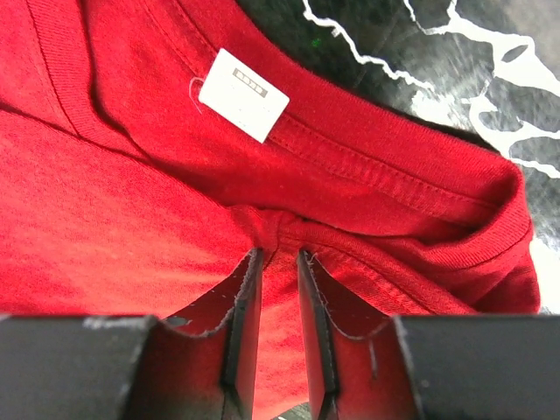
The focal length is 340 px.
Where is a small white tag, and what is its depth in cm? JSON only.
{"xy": [234, 91], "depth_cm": 11.9}
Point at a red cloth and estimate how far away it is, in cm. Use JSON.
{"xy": [136, 196], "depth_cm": 15.0}
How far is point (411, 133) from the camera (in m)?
0.113
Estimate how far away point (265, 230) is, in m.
0.147
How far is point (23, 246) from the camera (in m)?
0.188
